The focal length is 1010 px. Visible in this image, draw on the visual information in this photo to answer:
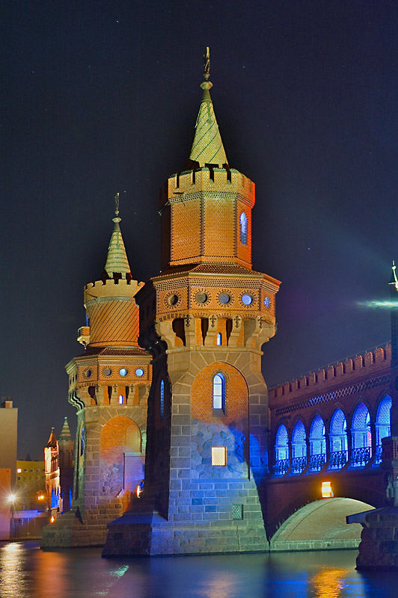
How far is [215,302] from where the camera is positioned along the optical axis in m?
45.3

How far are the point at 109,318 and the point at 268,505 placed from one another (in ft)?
74.9

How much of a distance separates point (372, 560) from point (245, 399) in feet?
43.8

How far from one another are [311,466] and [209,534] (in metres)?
5.25

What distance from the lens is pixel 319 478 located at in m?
41.7

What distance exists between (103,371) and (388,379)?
89.0ft

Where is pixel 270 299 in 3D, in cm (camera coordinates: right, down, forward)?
(332, 2, 4712)

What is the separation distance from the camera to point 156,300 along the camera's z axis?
45969 millimetres

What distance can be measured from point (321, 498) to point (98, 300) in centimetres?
2790

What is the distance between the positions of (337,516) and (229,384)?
25.4ft

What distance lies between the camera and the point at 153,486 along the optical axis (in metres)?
46.4

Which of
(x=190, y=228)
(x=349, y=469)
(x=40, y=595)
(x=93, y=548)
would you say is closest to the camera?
(x=40, y=595)

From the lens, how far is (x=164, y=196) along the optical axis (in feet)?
162

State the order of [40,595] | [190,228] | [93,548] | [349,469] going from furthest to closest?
[93,548]
[190,228]
[349,469]
[40,595]

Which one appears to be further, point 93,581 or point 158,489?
point 158,489

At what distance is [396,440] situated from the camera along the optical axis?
34.1 metres

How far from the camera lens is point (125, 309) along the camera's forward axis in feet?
212

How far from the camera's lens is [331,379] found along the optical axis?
42344mm

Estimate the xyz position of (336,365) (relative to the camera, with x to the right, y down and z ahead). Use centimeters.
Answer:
(568, 277, 4191)

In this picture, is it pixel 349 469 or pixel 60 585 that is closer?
pixel 60 585

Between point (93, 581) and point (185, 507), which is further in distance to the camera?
point (185, 507)

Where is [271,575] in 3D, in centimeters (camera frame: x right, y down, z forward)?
(239, 907, 3322)

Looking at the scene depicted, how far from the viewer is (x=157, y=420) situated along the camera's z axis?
47875mm
